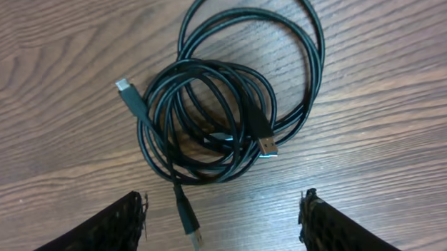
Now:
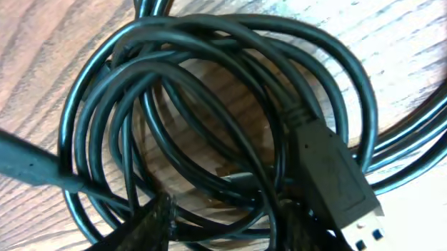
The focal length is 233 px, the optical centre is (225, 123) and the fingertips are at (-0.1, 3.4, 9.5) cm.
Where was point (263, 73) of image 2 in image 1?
[237, 86]
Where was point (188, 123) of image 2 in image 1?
[195, 107]
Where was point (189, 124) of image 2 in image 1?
[195, 108]
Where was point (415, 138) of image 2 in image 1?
[289, 122]
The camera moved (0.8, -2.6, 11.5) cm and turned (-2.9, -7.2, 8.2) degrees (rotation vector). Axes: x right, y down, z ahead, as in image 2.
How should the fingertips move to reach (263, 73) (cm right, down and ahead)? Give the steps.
In image 1: (237, 86)
Lens distortion: too large to triangulate
Depth by eye ≈ 8.2 cm
Right of the camera = (x − centre x) × depth / focal length = (263 − 225) × 8.2 / 233 = 1.3 cm
Down from the camera = (y − centre y) × depth / focal length = (73 − 123) × 8.2 / 233 = -1.8 cm
Offset = (right, down, depth) − fingertips = (1.3, -1.8, 8.2) − (-0.1, 3.4, 9.5) = (1.4, -5.2, -1.3) cm
Is that point where the fingertips would close? no
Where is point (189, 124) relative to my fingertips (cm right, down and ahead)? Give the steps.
In image 1: (195, 108)
Lens distortion: small, but the point shifts too little to triangulate reliably
Depth by eye ≈ 10.0 cm
Right of the camera = (x − centre x) × depth / focal length = (189 − 225) × 10.0 / 233 = -1.5 cm
Down from the camera = (y − centre y) × depth / focal length = (124 − 123) × 10.0 / 233 = 0.0 cm
Offset = (right, down, depth) − fingertips = (-1.5, 0.0, 10.0) − (-0.1, 3.4, 9.5) = (-1.4, -3.4, 0.5) cm
Is that point where the fingertips would close? no
